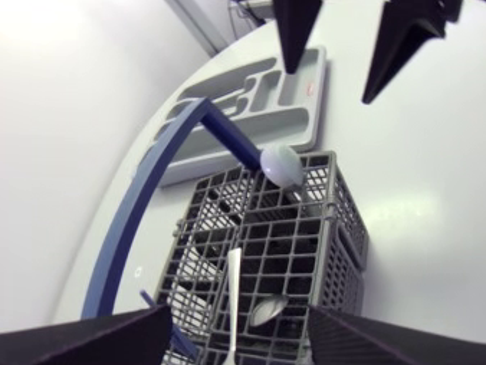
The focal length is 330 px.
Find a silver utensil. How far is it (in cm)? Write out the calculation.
Position in the image: (269, 308)
Endpoints: (249, 321), (285, 297)
Size in pixels = sqrt((285 - 249)^2 + (321 - 297)^2) = 43 px
Actual size: about 2.8 cm
Distance = focal length * actual size / size in pixels = 330 * 2.8 / 43 = 21.5 cm
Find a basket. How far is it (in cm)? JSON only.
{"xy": [298, 232], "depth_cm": 22.9}
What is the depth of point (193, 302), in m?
0.249
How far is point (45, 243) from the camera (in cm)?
63.0
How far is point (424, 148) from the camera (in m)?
0.343
